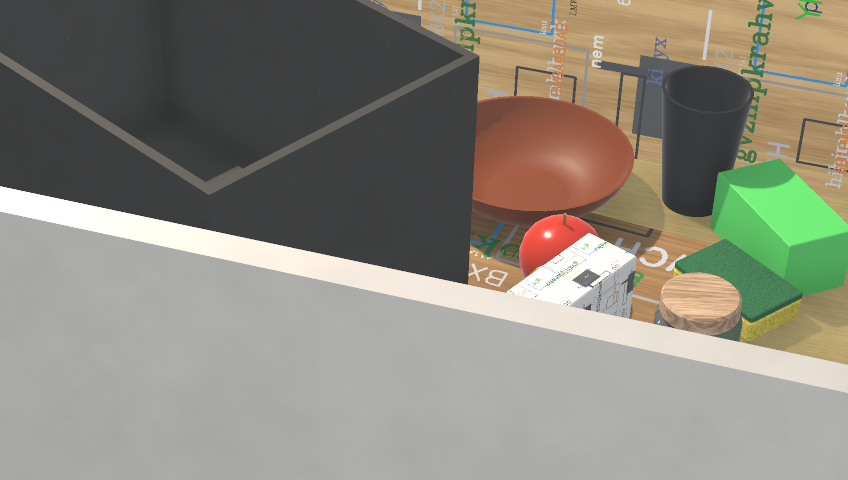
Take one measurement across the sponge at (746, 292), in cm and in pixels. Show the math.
Real span: about 9.1 cm
Endpoints: (700, 251), (782, 324)
Span in the image = sqrt((782 - 700)^2 + (324 - 251)^2) = 110 px
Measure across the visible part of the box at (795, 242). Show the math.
Real span: about 13.5 cm
Endpoints: (723, 171), (840, 286)
Span in the image = sqrt((840 - 723)^2 + (286 - 171)^2) = 164 px
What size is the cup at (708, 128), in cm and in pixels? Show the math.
Real span: about 12.7 cm
Endpoints: (708, 66), (708, 215)
Span in the image = 215 - 66 = 149 px
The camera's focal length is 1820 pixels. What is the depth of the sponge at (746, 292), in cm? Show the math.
Distance = focal length * real span / span in the image = 1820 * 9.1 / 110 = 150.6 cm
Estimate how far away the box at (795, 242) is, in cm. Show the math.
Distance = focal length * real span / span in the image = 1820 * 13.5 / 164 = 149.8 cm
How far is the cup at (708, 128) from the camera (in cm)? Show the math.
Distance = focal length * real span / span in the image = 1820 * 12.7 / 149 = 155.1 cm
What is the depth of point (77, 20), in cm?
154.0
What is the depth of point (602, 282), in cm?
119.4
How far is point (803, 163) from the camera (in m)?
1.971
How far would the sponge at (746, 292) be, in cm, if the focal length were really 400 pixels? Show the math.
Distance = focal length * real span / span in the image = 400 * 9.1 / 110 = 33.1 cm
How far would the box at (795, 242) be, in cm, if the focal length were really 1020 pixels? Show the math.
Distance = focal length * real span / span in the image = 1020 * 13.5 / 164 = 84.0 cm
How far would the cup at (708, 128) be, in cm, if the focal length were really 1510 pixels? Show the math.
Distance = focal length * real span / span in the image = 1510 * 12.7 / 149 = 128.7 cm
